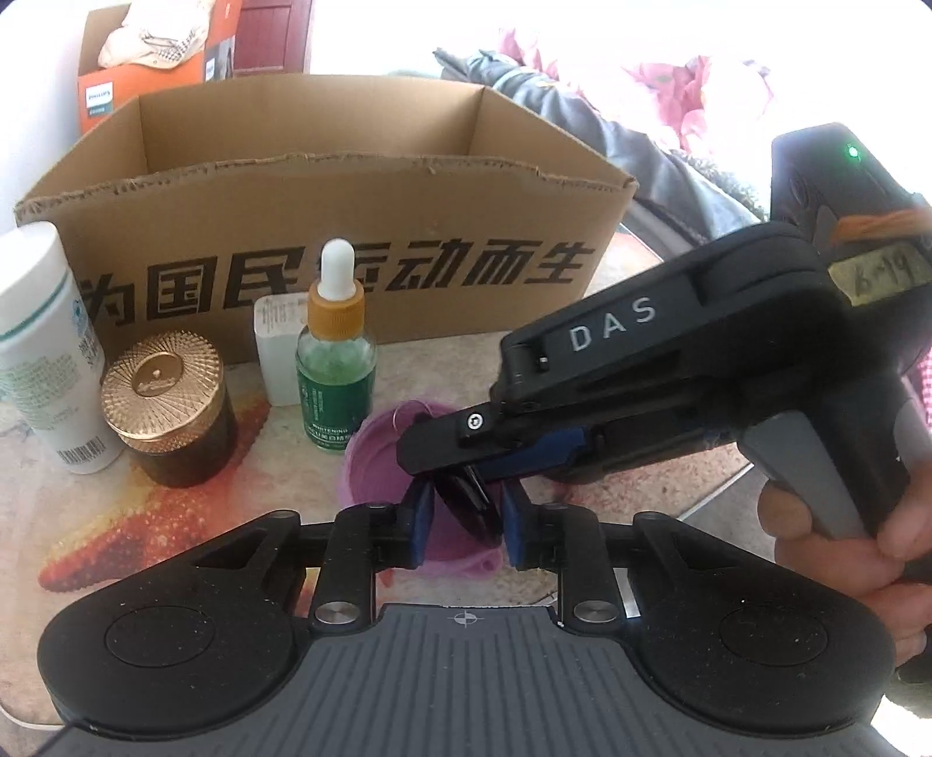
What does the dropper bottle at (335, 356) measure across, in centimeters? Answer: I'd say 2.9 centimeters.
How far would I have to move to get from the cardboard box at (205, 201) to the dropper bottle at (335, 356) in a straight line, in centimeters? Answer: Roughly 8.1 centimeters in a straight line.
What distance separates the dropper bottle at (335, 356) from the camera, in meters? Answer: 0.148 meters.
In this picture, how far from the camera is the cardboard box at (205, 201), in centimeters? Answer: The depth is 13.3 centimeters.
